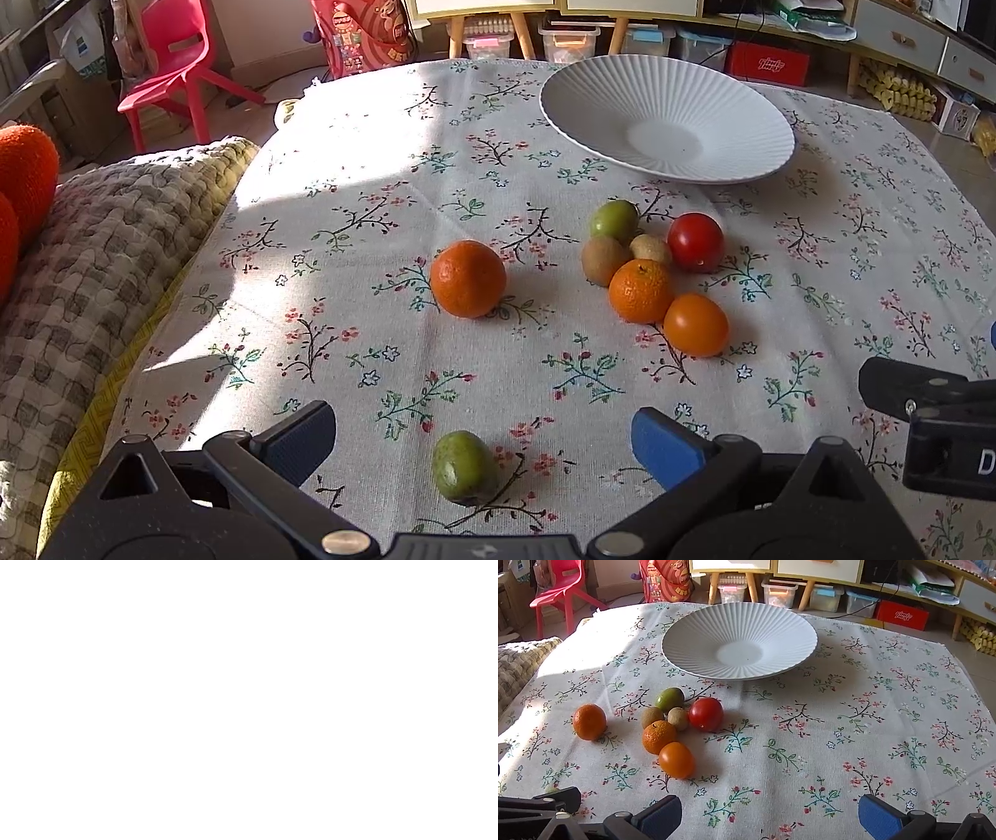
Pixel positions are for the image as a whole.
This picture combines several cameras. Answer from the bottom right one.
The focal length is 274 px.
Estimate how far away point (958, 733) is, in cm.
30.7
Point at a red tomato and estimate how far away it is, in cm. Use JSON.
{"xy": [706, 714], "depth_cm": 27.2}
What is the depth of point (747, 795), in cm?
23.6
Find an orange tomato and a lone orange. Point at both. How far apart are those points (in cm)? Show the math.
Orange tomato: pixel (676, 760), depth ~ 23.6 cm
Lone orange: pixel (589, 721), depth ~ 25.2 cm
Gap across the image ~ 11.8 cm
Depth gap = 25.2 - 23.6 = 1.6 cm
Distance = sqrt(gap across the image**2 + depth gap**2) = sqrt(11.8**2 + 1.6**2) = 11.9 cm
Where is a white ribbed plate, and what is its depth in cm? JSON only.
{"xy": [684, 645], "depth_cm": 35.3}
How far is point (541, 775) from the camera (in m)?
0.227
